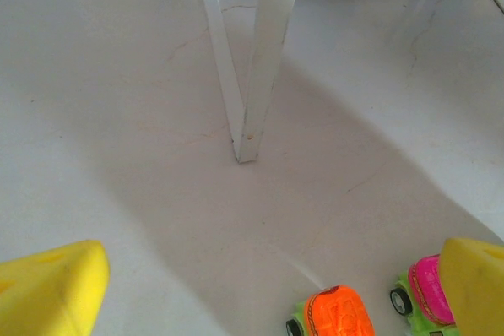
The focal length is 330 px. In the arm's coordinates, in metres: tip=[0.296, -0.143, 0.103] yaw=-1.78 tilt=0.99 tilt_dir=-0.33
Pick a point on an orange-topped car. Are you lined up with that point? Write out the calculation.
Orange-topped car: at (334, 315)
Spot straight below the gripper: (240, 287)
Offset right in the image ≈ 0.037 m
Offset up in the image ≈ -0.014 m
Image right, in the arm's axes = (cos(yaw), sin(yaw)) = (cos(-1.78), sin(-1.78)) = (-0.208, -0.978)
Image up, in the arm's axes = (-sin(yaw), cos(yaw)) = (0.978, -0.208)
Move = offset right · image right + offset up · image up = 0.037 · (-0.208, -0.978) + (-0.014) · (0.978, -0.208) = (-0.021, -0.033) m
Target = tip + move = (0.296, -0.143) + (-0.021, -0.033) = (0.275, -0.176) m
Length of the move = √((-0.021)² + (-0.033)²) = 0.039 m
Lined up (within 0.02 m)? 0.039 ≥ 0.02, so no
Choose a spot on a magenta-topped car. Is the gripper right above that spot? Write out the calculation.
Magenta-topped car: at (429, 289)
Spot straight below the gripper: (240, 287)
Offset right in the image ≈ 0.086 m
Offset up in the image ≈ -0.003 m
Image right, in the arm's axes = (cos(yaw), sin(yaw)) = (cos(-1.78), sin(-1.78)) = (-0.208, -0.978)
Image up, in the arm's axes = (-sin(yaw), cos(yaw)) = (0.978, -0.208)
Move = offset right · image right + offset up · image up = 0.086 · (-0.208, -0.978) + (-0.003) · (0.978, -0.208) = (-0.021, -0.083) m
Target = tip + move = (0.296, -0.143) + (-0.021, -0.083) = (0.275, -0.226) m
Length of the move = √((-0.021)² + (-0.083)²) = 0.086 m
Lined up (within 0.02 m)? 0.086 ≥ 0.02, so no
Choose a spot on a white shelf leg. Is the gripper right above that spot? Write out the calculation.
White shelf leg: at (251, 100)
Spot straight below the gripper: (240, 287)
Offset right in the image ≈ -0.005 m, after correcting for the viewing angle (in raw pixels, the point is right of the landing spot)
Offset up in the image ≈ 0.067 m
Image right, in the arm's axes = (cos(yaw), sin(yaw)) = (cos(-1.78), sin(-1.78)) = (-0.208, -0.978)
Image up, in the arm's axes = (-sin(yaw), cos(yaw)) = (0.978, -0.208)
Move = offset right · image right + offset up · image up = -0.005 · (-0.208, -0.978) + 0.067 · (0.978, -0.208) = (0.067, -0.009) m
Target = tip + move = (0.296, -0.143) + (0.067, -0.009) = (0.363, -0.152) m
Length of the move = √(0.067² + (-0.009)²) = 0.068 m
Lined up (within 0.02 m)? 0.068 ≥ 0.02, so no
